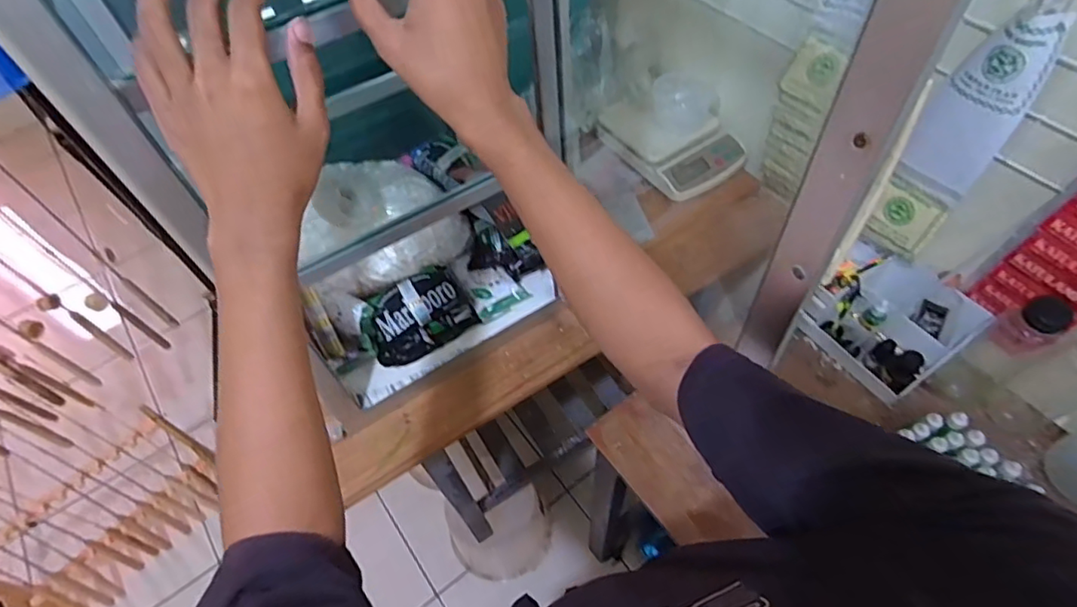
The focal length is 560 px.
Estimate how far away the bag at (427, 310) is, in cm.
71.9
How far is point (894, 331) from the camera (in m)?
0.752
